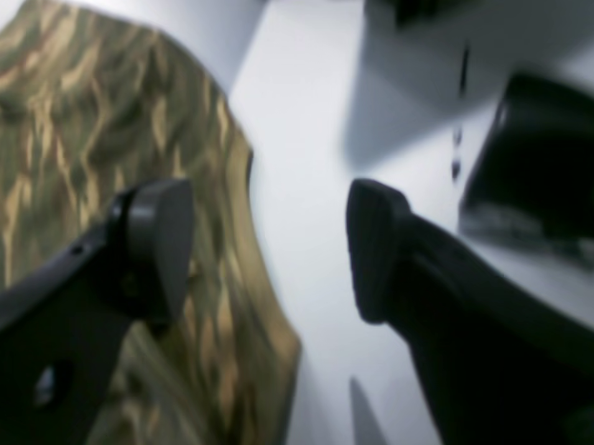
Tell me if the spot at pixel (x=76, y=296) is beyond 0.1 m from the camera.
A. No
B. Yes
A
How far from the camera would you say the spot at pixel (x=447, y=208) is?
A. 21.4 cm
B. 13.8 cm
A
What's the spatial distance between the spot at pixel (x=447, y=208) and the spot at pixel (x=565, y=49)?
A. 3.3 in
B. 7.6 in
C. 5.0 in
C
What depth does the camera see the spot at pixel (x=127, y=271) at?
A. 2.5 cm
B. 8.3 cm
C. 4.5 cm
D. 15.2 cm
B
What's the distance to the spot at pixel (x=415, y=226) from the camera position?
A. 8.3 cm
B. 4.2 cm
A
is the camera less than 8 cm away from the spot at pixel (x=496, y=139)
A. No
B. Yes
A
